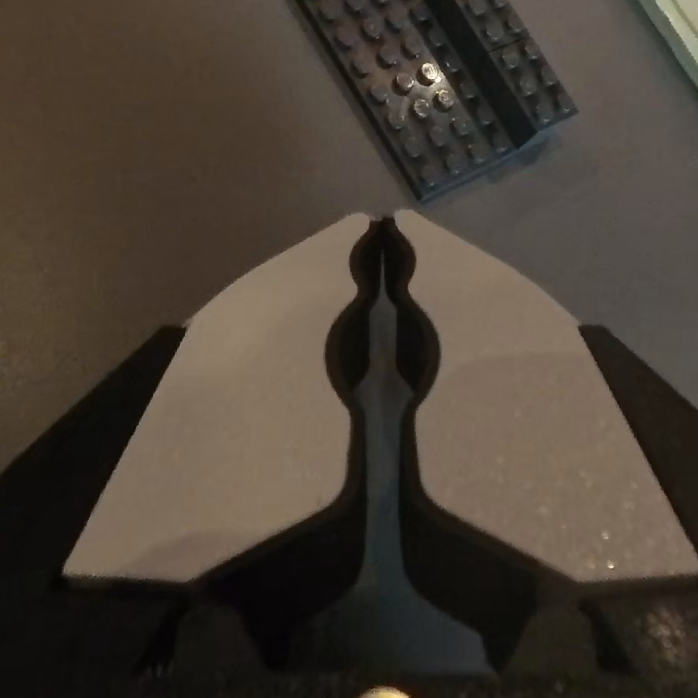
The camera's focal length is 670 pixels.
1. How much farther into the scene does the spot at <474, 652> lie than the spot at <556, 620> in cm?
Approx. 8.1 centimeters.
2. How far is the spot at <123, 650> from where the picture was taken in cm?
Approx. 6.4 centimeters.
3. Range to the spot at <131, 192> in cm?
Approx. 13.9 centimeters.
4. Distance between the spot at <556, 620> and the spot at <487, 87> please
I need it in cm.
Approx. 13.9 centimeters.
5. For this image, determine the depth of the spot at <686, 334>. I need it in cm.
Approx. 17.7 centimeters.
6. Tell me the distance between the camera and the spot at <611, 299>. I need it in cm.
Approx. 17.2 centimeters.
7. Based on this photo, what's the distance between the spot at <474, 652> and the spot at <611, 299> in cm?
Approx. 9.0 centimeters.
